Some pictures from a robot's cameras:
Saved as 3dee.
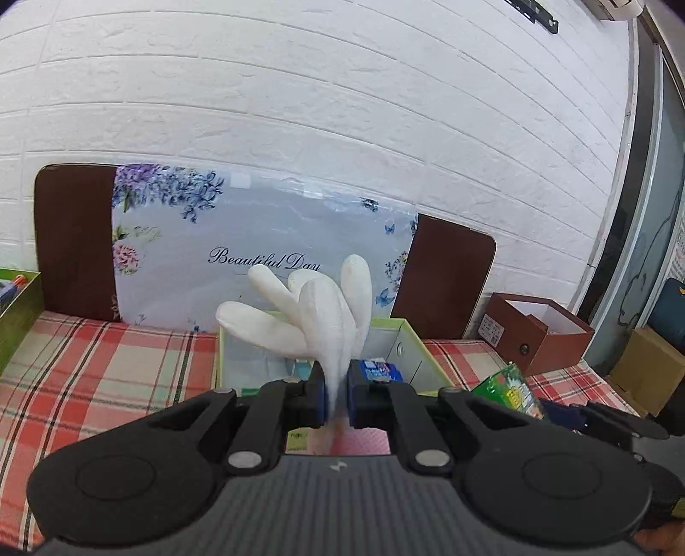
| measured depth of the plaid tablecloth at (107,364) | 34.6 centimetres |
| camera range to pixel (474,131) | 49.0 centimetres |
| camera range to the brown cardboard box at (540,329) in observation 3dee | 52.7 centimetres |
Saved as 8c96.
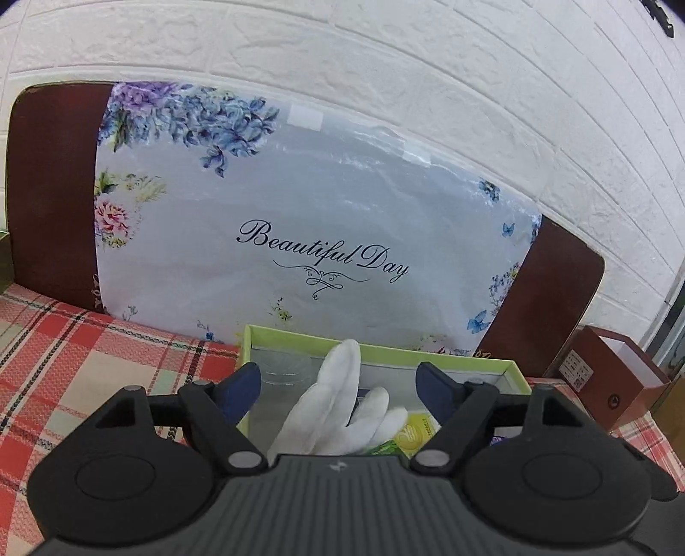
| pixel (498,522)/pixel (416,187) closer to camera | pixel (498,522) |
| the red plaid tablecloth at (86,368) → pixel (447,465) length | 31.5 centimetres |
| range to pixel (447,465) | 5.6 centimetres |
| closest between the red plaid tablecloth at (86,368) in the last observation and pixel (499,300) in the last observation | the red plaid tablecloth at (86,368) in the last observation |
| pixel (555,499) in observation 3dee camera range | 3.8 centimetres |
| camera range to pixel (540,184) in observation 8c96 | 31.9 centimetres |
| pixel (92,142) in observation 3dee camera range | 32.7 centimetres |
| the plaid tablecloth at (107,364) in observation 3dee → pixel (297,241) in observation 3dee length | 33.5 centimetres |
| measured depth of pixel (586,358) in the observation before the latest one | 98.1 centimetres |
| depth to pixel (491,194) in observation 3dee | 56.1 centimetres |
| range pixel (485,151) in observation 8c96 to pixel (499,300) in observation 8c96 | 18.6 centimetres |
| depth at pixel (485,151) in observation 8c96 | 29.3 centimetres |
